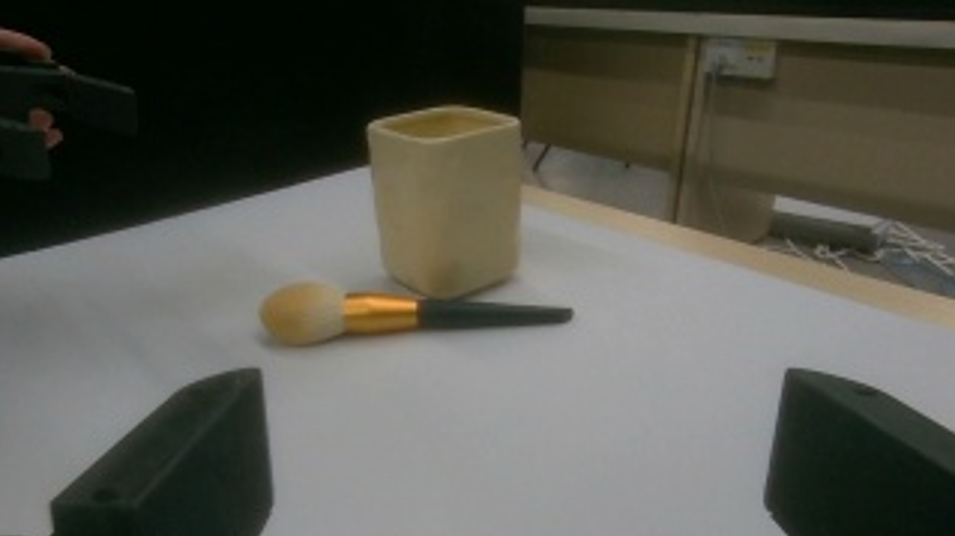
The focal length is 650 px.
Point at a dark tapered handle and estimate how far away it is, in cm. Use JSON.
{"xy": [441, 312], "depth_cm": 40.7}
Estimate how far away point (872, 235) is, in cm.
220.7
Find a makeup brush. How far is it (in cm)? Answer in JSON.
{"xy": [309, 312], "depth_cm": 39.2}
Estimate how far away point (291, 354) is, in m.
0.39
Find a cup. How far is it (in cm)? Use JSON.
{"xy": [441, 148], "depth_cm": 38.5}
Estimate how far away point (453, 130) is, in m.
0.47
